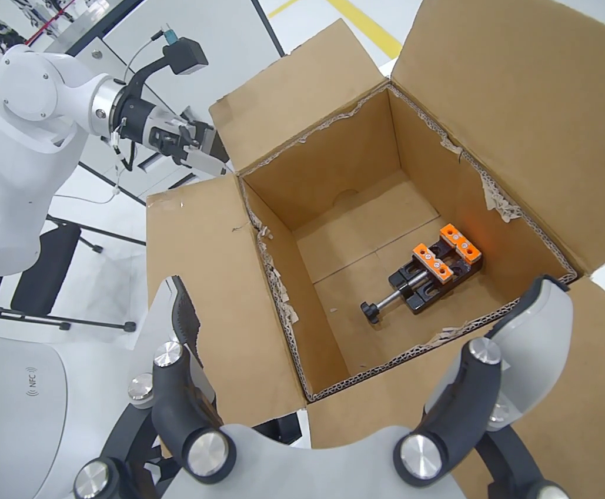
Question: How much is the distance from the surface at <470, 101> to the surface at <304, 374>? Report lengths in mm. Use a full sentence.
Answer: The surface at <470, 101> and the surface at <304, 374> are 292mm apart.

Question: What's the camera depth reading for the surface at <304, 374>? Report lengths in mm. Use a full sentence.
Answer: Measured from the camera, the surface at <304, 374> is 250mm away.

Question: Please identify which of the surface at <414, 113> and the surface at <588, 103> is nearest the camera. Use a full sentence.
Answer: Comparing the surface at <414, 113> and the surface at <588, 103>, the smaller distance from the camera belongs to the surface at <588, 103>.

Question: How far away from the viewer does the surface at <174, 84> sit? Report lengths in mm. Use a full sentence.
Answer: The range from the camera to the surface at <174, 84> is 741mm.

Question: By what amount is the surface at <434, 94> deeper than the surface at <515, 223>? Report lengths in mm. Use a full sentence.
Answer: The extra depth of the surface at <434, 94> over the surface at <515, 223> is 54mm.

